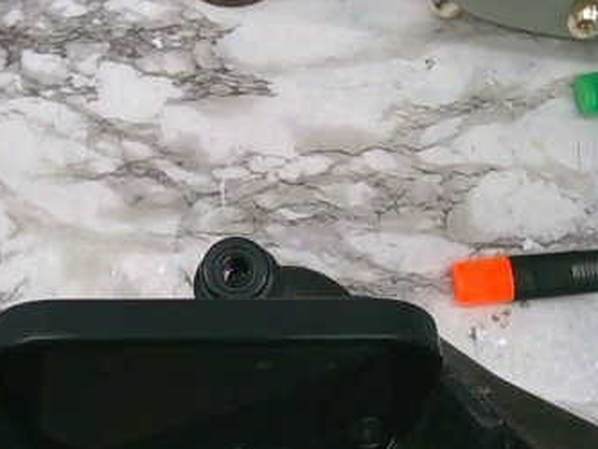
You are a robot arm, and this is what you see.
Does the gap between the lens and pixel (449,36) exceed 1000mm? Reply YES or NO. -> NO
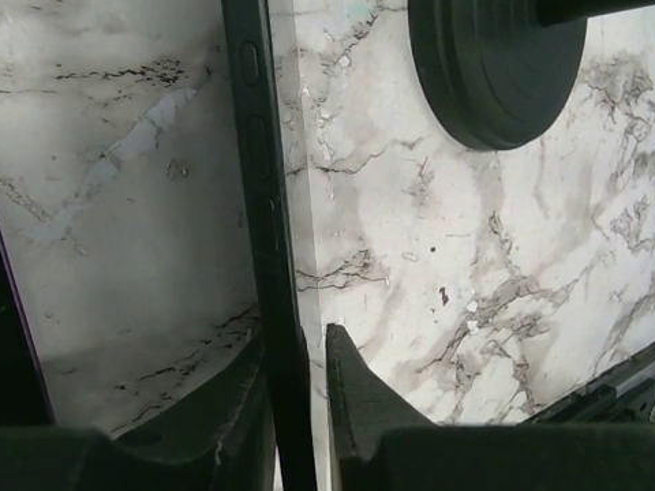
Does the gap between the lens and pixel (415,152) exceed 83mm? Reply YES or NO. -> YES
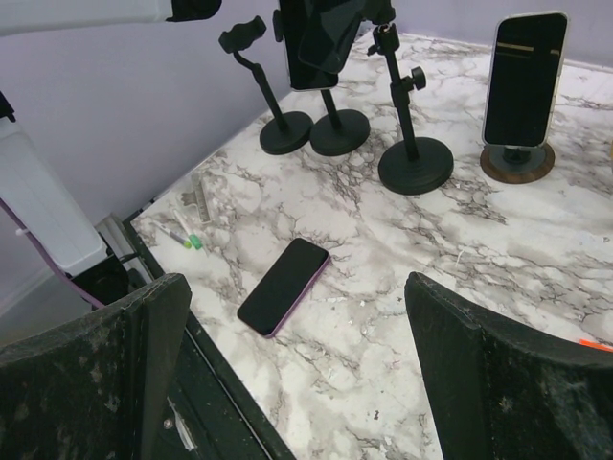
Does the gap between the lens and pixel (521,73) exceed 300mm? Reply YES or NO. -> YES
